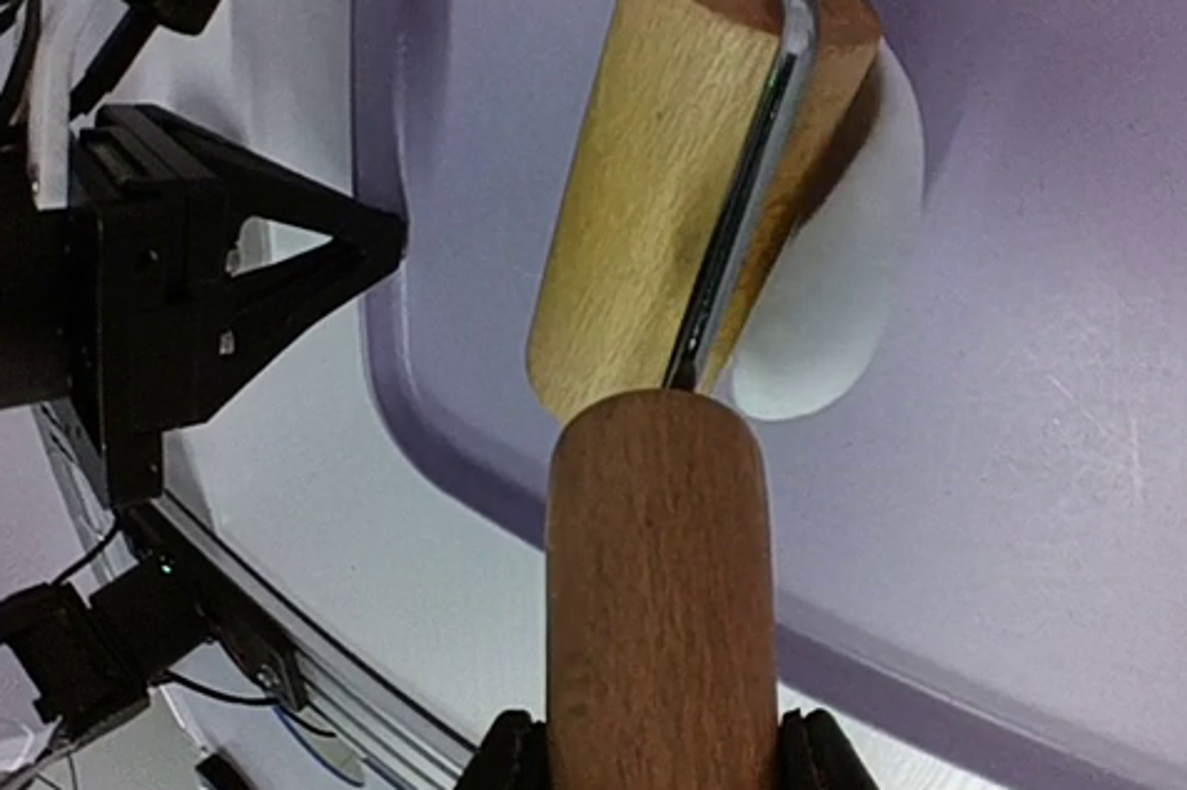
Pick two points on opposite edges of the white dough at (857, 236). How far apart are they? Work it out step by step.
Real size ≈ 5.7 cm
Opposite edges: (772, 418), (919, 108)
Size in the image = √((919 − 772)² + (418 − 108)²) = 343 px
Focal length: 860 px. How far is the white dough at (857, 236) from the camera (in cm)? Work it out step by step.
Distance = focal length × real size / size in the image = 860 × 5.7 / 343 = 14.3 cm
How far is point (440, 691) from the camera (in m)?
0.324
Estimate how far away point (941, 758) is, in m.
0.193
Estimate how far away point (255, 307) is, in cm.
19.0
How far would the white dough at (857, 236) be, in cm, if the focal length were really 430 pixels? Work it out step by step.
Distance = focal length × real size / size in the image = 430 × 5.7 / 343 = 7.1 cm
